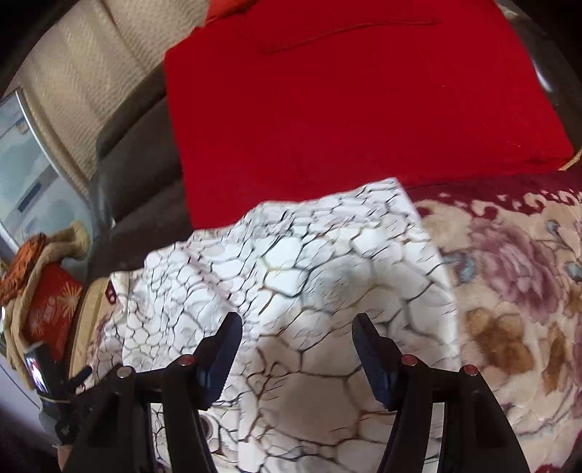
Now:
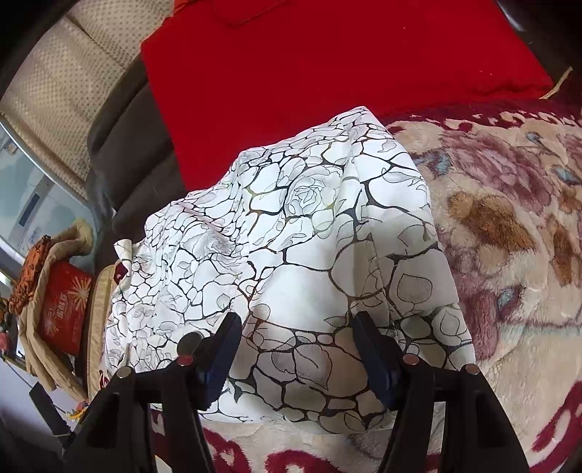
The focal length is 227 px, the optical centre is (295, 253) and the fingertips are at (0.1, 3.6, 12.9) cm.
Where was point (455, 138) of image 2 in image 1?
[481, 231]
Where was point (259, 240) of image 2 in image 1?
[270, 324]
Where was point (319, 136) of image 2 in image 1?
[348, 214]
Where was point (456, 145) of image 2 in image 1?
[483, 245]
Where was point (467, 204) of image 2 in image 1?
[483, 321]
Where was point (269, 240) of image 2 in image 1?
[281, 327]
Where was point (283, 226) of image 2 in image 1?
[298, 315]
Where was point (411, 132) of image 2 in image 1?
[440, 222]
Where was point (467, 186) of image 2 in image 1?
[486, 300]
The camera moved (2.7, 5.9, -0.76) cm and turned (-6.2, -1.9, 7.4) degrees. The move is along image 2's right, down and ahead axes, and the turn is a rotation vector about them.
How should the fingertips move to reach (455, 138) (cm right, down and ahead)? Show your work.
Match in image 1: (481, 231)
Lens distortion: too large to triangulate
Estimated depth ≈ 17.9 cm
Right of the camera ≈ 17.8 cm
Down from the camera ≈ -12.8 cm
From the fingertips = (right, down, depth) - fingertips = (17.8, -12.8, 17.9) - (0.1, 3.6, 12.9) = (17.7, -16.4, 5.0) cm
Between the fingers? no
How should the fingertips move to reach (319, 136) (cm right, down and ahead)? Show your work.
Match in image 1: (348, 214)
Lens distortion: too large to triangulate
Estimated depth ≈ 23.3 cm
Right of the camera ≈ 2.8 cm
Down from the camera ≈ -13.4 cm
From the fingertips = (right, down, depth) - fingertips = (2.8, -13.4, 23.3) - (0.1, 3.6, 12.9) = (2.7, -17.0, 10.4) cm
Between the fingers? no
